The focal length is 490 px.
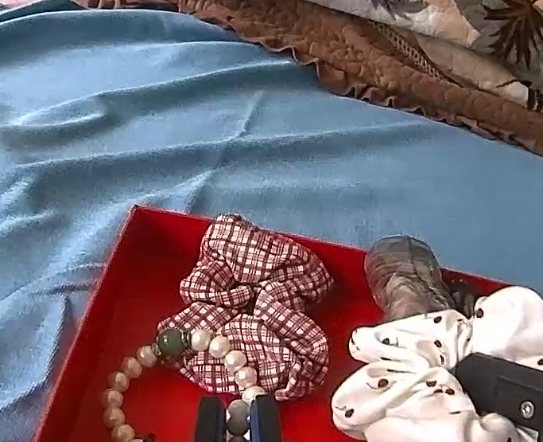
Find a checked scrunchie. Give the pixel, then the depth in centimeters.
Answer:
(259, 306), 21.3 centimeters

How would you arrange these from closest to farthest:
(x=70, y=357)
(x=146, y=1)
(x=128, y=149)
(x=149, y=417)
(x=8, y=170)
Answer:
(x=70, y=357), (x=149, y=417), (x=8, y=170), (x=128, y=149), (x=146, y=1)

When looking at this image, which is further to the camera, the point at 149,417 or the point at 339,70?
the point at 339,70

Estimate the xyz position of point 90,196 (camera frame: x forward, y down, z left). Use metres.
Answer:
(0.292, -0.017, 0.113)

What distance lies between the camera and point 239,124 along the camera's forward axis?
40.5cm

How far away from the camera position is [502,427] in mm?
129

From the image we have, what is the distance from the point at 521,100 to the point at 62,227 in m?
0.478

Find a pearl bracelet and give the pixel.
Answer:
(124, 379)

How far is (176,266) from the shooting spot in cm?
25.0

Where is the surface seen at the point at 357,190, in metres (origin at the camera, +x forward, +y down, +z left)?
(0.356, -0.023, -0.063)

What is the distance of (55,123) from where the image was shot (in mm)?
344

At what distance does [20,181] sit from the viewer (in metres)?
0.275

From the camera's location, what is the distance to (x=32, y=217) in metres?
0.266

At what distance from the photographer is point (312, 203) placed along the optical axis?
0.334 meters

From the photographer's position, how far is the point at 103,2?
0.545 metres

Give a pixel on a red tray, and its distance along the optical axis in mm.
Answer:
(116, 322), 211 mm

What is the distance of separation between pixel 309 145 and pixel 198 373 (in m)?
0.234

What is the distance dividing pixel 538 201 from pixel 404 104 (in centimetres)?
18.0

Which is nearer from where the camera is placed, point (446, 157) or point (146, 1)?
point (446, 157)

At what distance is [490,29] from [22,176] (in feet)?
1.446
